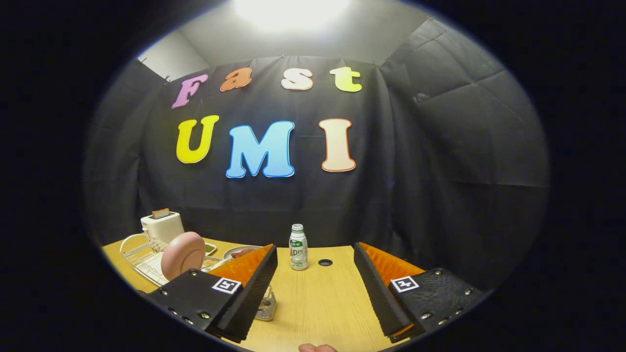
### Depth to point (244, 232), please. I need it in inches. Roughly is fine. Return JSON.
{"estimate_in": 26}

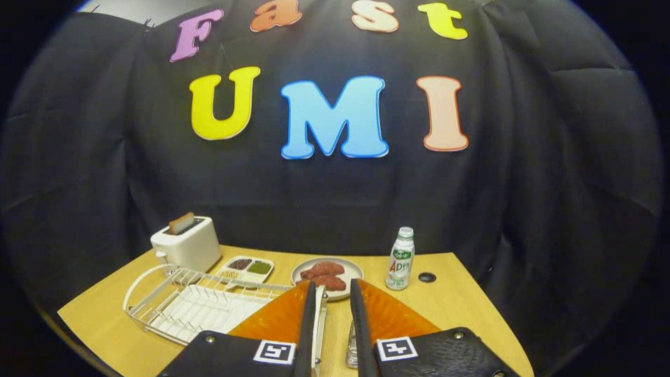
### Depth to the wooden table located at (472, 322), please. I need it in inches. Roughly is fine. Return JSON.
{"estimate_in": 14}

